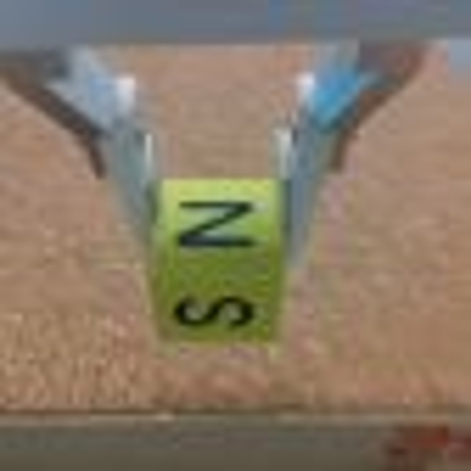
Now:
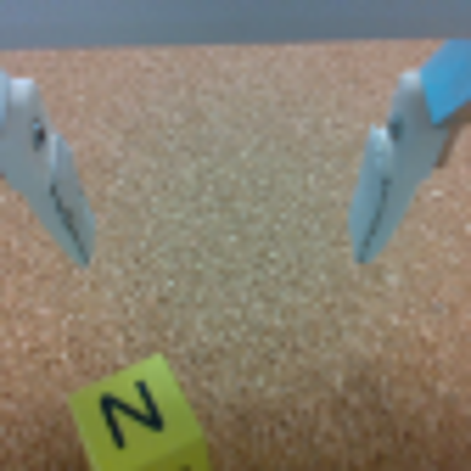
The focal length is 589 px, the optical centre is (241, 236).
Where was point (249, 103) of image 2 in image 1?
[205, 86]
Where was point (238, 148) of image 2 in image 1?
[198, 118]
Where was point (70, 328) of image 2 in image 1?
[67, 244]
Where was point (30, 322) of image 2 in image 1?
[33, 241]
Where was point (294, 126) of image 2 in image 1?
[243, 102]
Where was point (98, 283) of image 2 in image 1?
[88, 213]
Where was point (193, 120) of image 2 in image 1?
[158, 98]
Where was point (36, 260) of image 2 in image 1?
[32, 199]
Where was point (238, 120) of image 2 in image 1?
[196, 98]
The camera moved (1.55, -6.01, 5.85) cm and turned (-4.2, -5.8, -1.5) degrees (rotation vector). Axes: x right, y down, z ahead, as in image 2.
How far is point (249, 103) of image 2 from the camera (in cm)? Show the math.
Match in image 1: (205, 86)
Lens distortion: small
With the camera's turn undone = (205, 86) rotated by (4.2, 5.8, 1.5) degrees = (269, 39)
Shift in y = 39 − 103 = -64 px
Pixels from centre = 39 − 236 = -197 px
Depth = (focal length × move down − pixels from centre × move ahead) / shift = (589 × (-6.01) − (-197) × 5.85) / (-64) = (-3539.89 − (-1152.45)) / (-64) = -2387.44 / (-64) = 37.3 cm
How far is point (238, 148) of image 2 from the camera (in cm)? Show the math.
Match in image 1: (198, 118)
Lens distortion: small
With the camera's turn undone = (198, 118) rotated by (4.2, 5.8, 1.5) degrees = (261, 72)
Shift in y = 72 − 148 = -76 px
Pixels from centre = 72 − 236 = -164 px
Depth = (focal length × move down − pixels from centre × move ahead) / shift = (589 × (-6.01) − (-164) × 5.85) / (-76) = (-3539.89 − (-959.4)) / (-76) = -2580.49 / (-76) = 34.0 cm
